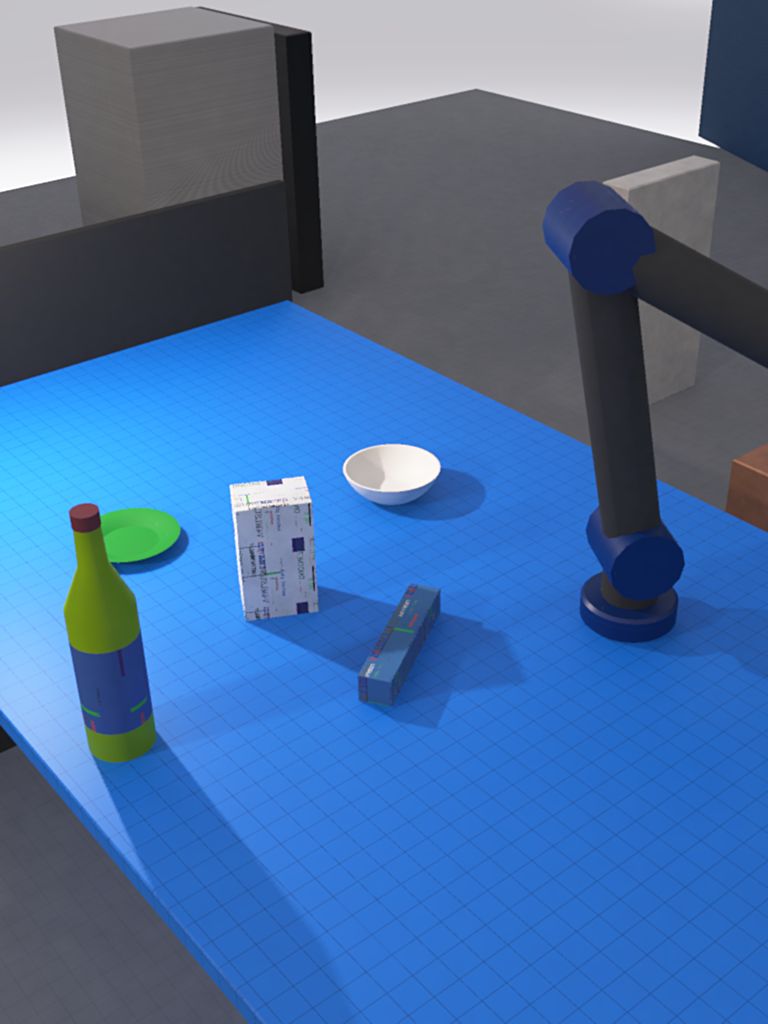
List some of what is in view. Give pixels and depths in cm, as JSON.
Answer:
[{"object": "bowl", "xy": [391, 473], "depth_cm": 191.1}, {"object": "plate", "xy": [137, 533], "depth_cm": 178.9}]

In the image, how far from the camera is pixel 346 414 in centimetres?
210.5

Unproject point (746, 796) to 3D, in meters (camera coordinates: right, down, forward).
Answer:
(0.380, 0.298, 1.322)

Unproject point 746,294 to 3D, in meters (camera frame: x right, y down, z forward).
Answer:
(0.374, -0.224, 1.299)

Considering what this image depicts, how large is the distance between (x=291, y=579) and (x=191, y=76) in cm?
263.4

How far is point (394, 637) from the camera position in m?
1.511

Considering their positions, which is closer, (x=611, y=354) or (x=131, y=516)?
(x=611, y=354)

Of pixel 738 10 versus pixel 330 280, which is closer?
pixel 330 280

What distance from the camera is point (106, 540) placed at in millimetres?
1775

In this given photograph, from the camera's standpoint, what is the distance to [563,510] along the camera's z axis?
1.825m

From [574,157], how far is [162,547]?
193.54 inches

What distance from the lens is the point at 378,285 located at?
4.732 metres

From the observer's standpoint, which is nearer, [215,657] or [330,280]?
[215,657]

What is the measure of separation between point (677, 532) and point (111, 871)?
3.946 feet

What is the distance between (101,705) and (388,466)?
0.702 m

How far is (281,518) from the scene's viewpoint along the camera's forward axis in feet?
5.056

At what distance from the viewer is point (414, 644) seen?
151.3 cm

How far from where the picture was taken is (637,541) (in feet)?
4.861
